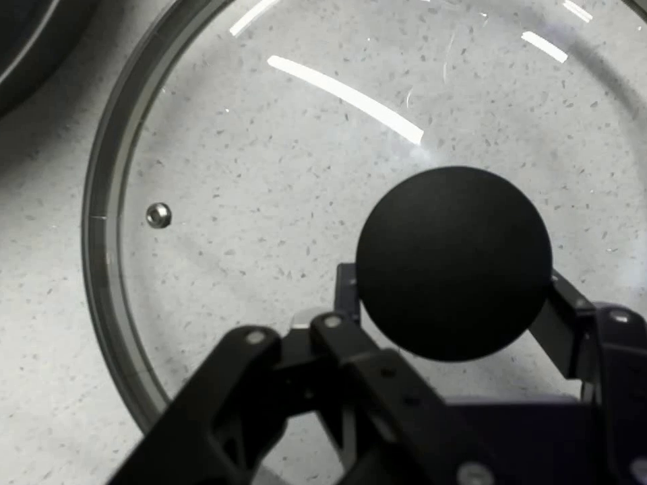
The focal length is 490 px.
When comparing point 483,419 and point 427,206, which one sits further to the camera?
point 427,206

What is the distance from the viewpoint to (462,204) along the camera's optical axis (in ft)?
0.475

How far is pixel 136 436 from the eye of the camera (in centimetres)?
26.9

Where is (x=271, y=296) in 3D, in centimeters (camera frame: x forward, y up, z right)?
(25.5, -2.7, -2.7)

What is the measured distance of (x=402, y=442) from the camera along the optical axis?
7.7 cm

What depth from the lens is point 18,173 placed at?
246 mm

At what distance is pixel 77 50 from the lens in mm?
236

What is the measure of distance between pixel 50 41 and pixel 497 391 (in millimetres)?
263

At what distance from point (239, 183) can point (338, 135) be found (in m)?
0.054

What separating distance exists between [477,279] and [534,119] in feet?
0.435

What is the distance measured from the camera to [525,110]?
0.780 feet

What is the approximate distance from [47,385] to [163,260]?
9.1 cm

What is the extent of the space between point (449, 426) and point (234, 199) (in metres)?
0.188

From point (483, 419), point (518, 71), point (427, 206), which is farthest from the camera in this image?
point (518, 71)

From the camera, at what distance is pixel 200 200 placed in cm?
24.7

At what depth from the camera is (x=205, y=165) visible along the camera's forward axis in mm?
244

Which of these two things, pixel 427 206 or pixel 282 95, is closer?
pixel 427 206

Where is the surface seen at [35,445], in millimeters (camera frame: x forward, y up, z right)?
(270, -107, -151)

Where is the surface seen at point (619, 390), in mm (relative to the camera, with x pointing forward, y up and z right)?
(84, -26, 52)

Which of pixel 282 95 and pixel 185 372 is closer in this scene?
pixel 282 95

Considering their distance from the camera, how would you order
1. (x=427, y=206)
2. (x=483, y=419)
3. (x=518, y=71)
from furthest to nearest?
(x=518, y=71), (x=427, y=206), (x=483, y=419)

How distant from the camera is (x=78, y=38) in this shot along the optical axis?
0.225 metres

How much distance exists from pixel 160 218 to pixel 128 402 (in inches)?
3.44
